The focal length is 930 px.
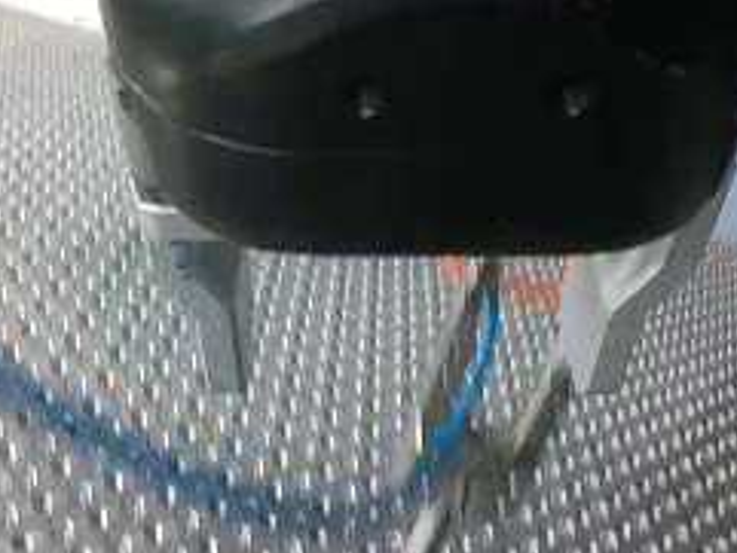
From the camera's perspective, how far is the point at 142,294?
1.540ft

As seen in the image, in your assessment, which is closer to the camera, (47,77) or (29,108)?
(29,108)

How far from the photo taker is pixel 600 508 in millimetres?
435

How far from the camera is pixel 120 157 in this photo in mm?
608

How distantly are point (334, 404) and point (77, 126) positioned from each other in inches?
12.08

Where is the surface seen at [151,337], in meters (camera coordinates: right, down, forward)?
(-0.103, 0.029, 0.437)

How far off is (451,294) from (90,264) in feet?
0.730

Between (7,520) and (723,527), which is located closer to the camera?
(7,520)

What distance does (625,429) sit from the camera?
0.505 meters

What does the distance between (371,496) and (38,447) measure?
0.136 metres

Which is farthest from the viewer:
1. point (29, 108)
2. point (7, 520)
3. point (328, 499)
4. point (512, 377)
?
point (29, 108)

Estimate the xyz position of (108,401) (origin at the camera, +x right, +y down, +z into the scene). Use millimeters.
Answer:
(-109, 53, 385)

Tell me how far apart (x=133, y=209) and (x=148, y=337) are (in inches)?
5.28

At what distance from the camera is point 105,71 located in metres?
0.739

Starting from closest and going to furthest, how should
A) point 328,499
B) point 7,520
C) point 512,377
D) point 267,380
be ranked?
point 7,520
point 328,499
point 267,380
point 512,377

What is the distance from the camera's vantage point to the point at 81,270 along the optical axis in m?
0.468

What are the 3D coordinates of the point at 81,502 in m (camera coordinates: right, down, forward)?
(-0.104, 0.082, 0.331)

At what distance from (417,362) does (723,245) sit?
0.480 meters

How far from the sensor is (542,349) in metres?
0.553

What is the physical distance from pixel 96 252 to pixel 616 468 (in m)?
0.291

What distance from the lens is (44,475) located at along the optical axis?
1.107ft

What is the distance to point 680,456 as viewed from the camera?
0.497 metres

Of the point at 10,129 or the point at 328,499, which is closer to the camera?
the point at 328,499
